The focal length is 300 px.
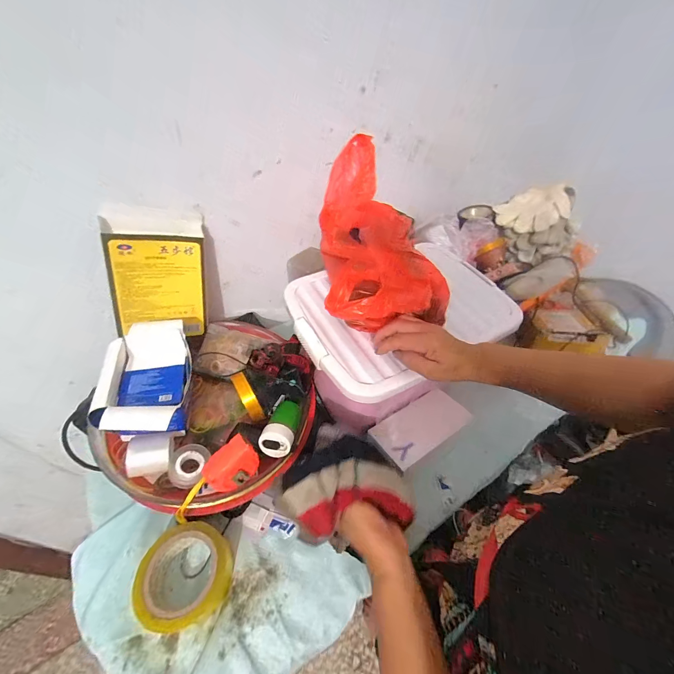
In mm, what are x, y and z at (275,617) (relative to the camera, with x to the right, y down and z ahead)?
(-79, 359, 379)

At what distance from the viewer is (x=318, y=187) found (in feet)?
1.961

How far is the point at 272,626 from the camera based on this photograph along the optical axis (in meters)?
0.373

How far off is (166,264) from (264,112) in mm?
294

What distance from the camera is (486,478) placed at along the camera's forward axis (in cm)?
51.0

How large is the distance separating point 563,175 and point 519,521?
2.319 feet

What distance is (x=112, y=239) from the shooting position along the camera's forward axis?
0.426 m

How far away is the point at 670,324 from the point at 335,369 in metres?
1.191

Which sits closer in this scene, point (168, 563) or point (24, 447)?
point (168, 563)

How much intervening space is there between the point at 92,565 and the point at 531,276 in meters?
0.847

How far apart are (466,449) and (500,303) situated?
272 mm

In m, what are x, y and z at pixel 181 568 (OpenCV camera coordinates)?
(-0.219, 0.326, 0.415)

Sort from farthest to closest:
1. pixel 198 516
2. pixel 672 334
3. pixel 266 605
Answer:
1. pixel 672 334
2. pixel 198 516
3. pixel 266 605

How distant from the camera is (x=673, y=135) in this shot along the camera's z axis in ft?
1.622

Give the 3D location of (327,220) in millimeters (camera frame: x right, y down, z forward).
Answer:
(-16, -191, 485)

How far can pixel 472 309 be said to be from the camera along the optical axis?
1.727 ft

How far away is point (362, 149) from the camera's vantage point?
1.410ft

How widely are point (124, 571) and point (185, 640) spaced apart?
0.121m

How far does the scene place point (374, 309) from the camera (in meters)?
0.385

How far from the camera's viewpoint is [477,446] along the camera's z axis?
53.3 centimetres

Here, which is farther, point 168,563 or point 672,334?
point 672,334

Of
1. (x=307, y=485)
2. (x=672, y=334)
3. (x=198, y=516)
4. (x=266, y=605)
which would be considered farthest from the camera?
(x=672, y=334)
